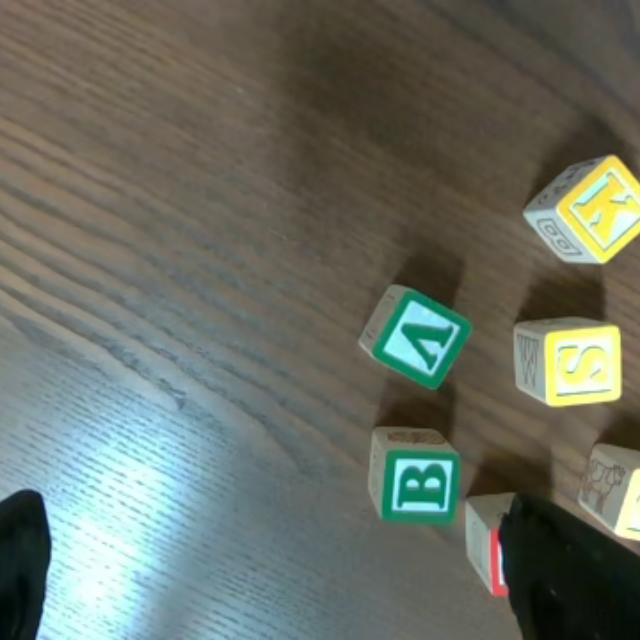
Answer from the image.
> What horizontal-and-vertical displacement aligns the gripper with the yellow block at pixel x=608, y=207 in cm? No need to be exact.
13cm to the right and 2cm up, roughly.
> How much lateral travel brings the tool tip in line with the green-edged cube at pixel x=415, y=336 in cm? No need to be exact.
Probably 6cm to the right.
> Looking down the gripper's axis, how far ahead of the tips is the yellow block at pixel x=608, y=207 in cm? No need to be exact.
The yellow block at pixel x=608, y=207 is 14cm ahead.
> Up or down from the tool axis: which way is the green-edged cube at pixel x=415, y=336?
Move the gripper down.
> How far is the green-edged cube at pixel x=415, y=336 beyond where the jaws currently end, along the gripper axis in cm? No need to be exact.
Roughly 13cm.
